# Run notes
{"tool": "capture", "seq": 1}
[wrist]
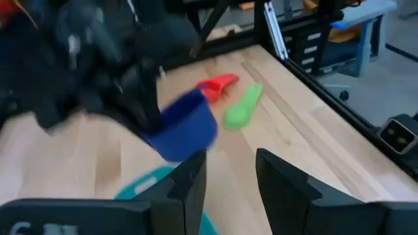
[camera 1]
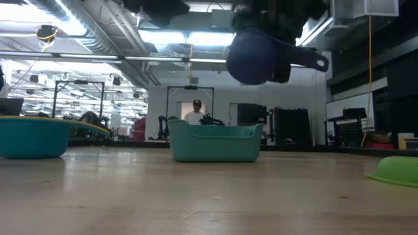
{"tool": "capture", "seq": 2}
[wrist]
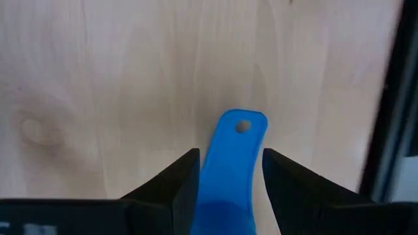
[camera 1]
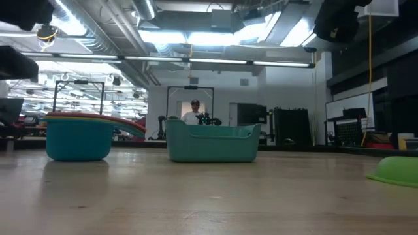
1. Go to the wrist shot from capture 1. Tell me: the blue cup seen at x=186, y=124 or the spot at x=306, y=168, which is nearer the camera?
blue cup seen at x=186, y=124
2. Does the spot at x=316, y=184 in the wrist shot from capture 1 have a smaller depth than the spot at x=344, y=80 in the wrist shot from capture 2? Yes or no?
yes
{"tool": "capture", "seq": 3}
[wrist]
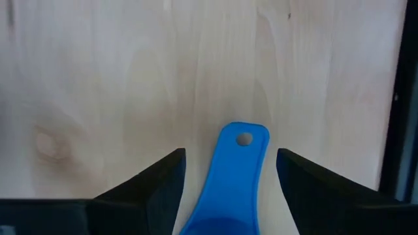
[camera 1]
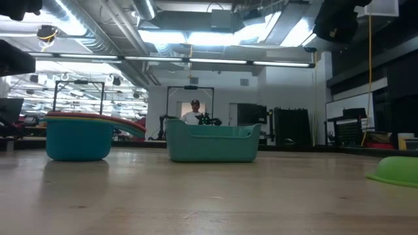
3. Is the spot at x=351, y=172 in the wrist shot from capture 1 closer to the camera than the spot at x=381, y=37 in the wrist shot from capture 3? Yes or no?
no
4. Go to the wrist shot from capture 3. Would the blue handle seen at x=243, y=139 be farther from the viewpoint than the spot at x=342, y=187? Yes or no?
yes
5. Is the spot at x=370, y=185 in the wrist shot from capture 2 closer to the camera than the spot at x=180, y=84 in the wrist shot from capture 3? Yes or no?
no
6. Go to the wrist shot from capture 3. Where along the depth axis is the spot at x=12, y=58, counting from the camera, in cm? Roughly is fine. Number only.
12
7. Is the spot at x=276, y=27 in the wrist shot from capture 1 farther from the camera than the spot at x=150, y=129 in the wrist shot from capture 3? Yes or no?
yes
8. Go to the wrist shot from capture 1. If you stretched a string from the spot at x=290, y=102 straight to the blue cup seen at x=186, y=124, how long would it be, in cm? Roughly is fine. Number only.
32
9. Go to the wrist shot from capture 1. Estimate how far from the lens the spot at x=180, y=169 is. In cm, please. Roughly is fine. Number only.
8
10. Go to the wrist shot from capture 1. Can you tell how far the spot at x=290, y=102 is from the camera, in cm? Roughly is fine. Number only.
45
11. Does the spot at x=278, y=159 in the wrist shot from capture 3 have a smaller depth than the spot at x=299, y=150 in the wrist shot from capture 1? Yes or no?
yes
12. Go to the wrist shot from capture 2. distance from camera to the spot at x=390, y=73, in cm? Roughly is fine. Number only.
15
